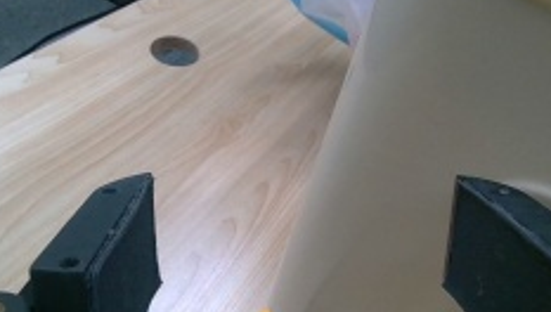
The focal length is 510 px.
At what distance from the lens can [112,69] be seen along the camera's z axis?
47.5 cm

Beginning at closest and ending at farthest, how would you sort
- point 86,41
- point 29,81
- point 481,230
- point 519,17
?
point 481,230 → point 519,17 → point 29,81 → point 86,41

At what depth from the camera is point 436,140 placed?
0.519 feet

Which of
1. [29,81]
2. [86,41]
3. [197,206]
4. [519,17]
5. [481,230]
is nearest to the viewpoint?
[481,230]

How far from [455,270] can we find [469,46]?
0.223 ft

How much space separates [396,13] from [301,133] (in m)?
0.33

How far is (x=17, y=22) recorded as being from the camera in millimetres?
1489

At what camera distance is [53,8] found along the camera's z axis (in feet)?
5.15

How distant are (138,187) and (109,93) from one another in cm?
38.3

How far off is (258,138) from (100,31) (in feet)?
0.65

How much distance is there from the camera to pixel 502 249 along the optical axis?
8.5 cm

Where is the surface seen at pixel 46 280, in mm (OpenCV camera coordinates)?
(-31, 17, 68)

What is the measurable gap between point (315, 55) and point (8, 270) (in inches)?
14.82

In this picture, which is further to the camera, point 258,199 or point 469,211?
point 258,199

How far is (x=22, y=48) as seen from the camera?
1416 mm

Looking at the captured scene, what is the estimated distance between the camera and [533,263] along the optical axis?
7.7cm

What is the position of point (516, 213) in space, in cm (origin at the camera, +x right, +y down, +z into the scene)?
(4.0, 1.0, 8.6)

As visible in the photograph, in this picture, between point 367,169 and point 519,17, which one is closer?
point 519,17

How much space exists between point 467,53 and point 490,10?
0.01 meters

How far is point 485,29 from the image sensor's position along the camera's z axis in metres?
0.14

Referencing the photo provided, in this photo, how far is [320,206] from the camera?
20.2cm

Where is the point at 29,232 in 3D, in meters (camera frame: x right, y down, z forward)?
(-0.169, 0.053, 0.342)
